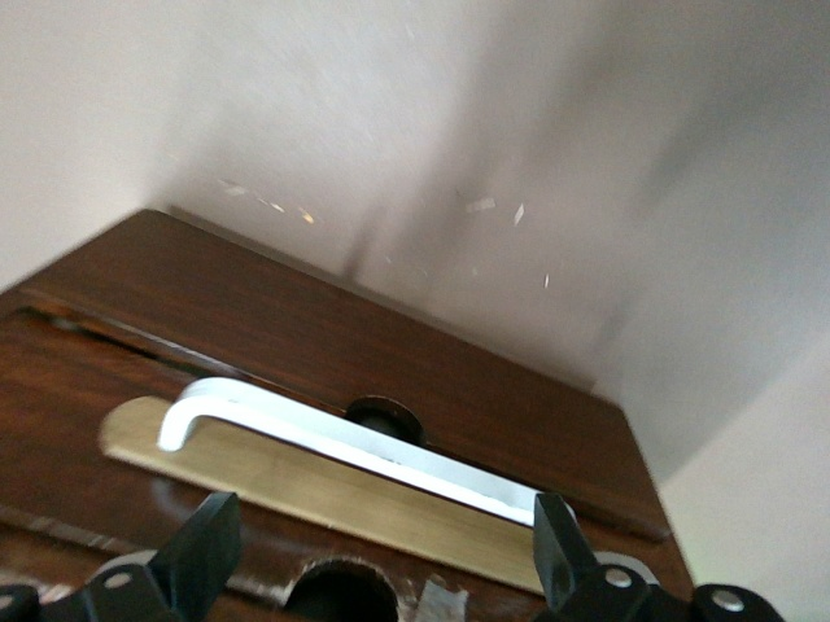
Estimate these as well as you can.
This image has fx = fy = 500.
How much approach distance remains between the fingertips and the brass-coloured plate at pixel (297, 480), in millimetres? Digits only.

26

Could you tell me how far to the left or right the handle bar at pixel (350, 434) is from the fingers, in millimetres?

left by 14

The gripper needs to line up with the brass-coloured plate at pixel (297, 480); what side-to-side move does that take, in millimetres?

left by 36

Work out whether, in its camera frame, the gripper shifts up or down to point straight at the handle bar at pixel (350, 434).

up

